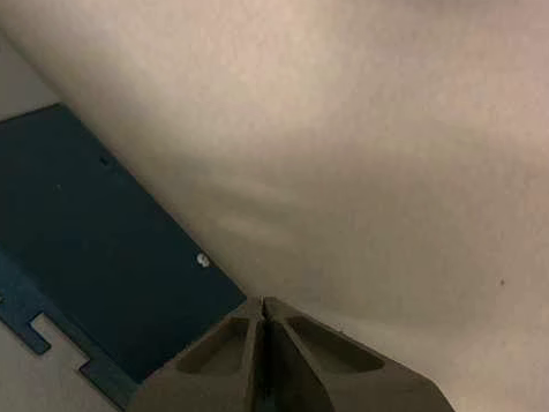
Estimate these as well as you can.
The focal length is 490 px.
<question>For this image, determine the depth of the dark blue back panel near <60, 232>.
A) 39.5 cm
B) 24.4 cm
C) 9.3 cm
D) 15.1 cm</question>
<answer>C) 9.3 cm</answer>
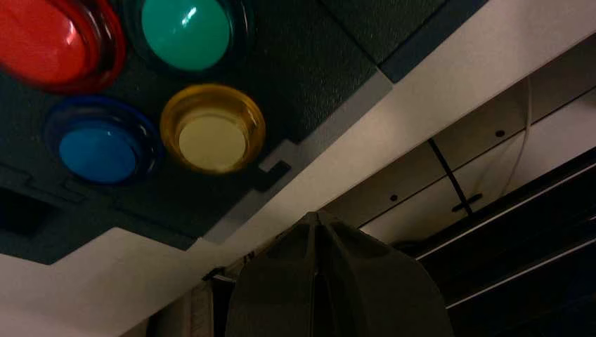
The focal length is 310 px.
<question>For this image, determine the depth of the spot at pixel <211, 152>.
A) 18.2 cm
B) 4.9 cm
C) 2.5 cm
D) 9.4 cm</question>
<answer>D) 9.4 cm</answer>
